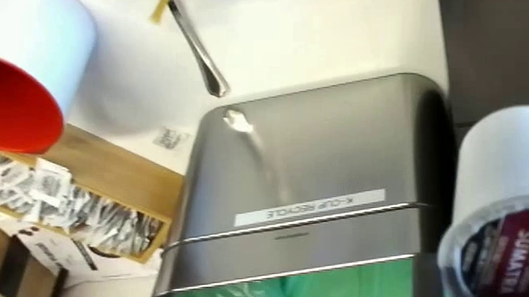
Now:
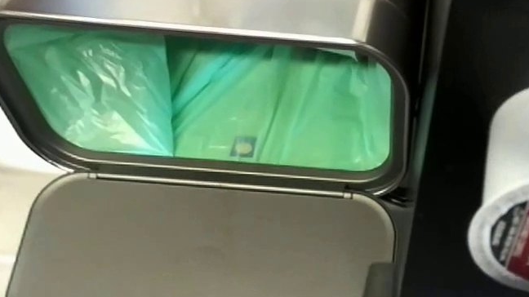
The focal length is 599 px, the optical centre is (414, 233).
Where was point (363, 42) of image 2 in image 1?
[419, 251]
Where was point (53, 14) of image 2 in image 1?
[204, 284]
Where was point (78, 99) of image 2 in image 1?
out of view
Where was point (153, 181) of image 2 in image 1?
out of view
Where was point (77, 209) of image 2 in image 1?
out of view
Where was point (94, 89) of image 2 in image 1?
out of view
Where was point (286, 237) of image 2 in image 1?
out of view
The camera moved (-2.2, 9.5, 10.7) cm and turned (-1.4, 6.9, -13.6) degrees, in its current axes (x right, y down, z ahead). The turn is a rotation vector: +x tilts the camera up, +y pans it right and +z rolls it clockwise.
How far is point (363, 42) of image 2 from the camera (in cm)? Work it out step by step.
In image 1: (419, 251)
Lens distortion: small
Corrected for the turn = (419, 251) rotated by (1.4, -6.9, 13.6) degrees = (345, 229)
Disparity in y = 229 − 42 = 187 px
Pixels from centre = 229 − 233 = -4 px
Depth = (focal length × move down − pixels from centre × move ahead) / disparity = (599 × 9.5 − (-4) × 10.7) / 187 = (5690.5 − (-42.8)) / 187 = 5733.3 / 187 = 30.7 cm
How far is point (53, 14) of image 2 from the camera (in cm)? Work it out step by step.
In image 1: (204, 284)
Lens distortion: small
Corrected for the turn = (204, 284) rotated by (1.4, -6.9, 13.6) degrees = (115, 209)
Disparity in y = 209 − 14 = 195 px
Pixels from centre = 209 − 233 = -24 px
Depth = (focal length × move down − pixels from centre × move ahead) / disparity = (599 × 9.5 − (-24) × 10.7) / 195 = (5690.5 − (-256.8)) / 195 = 5947.3 / 195 = 30.5 cm
